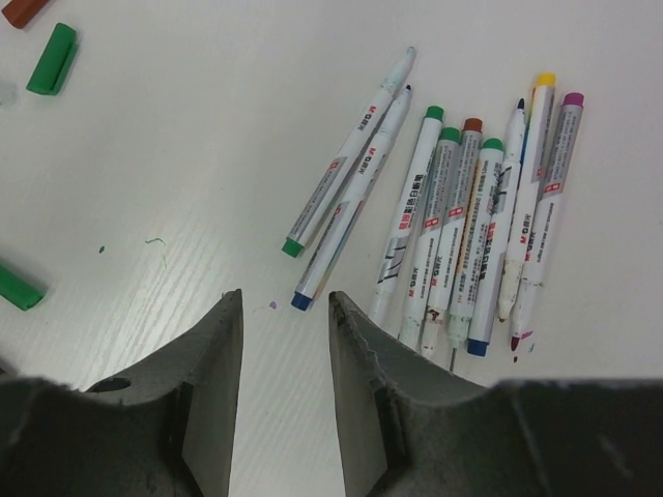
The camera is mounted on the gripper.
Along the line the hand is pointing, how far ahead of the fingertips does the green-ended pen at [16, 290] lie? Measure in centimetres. 5.2 centimetres
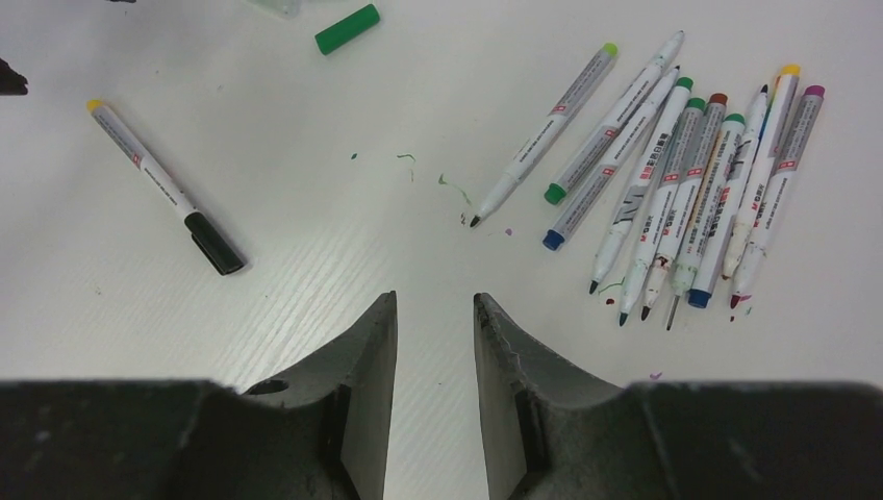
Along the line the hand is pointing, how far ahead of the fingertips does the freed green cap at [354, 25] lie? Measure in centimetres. 19.4 centimetres
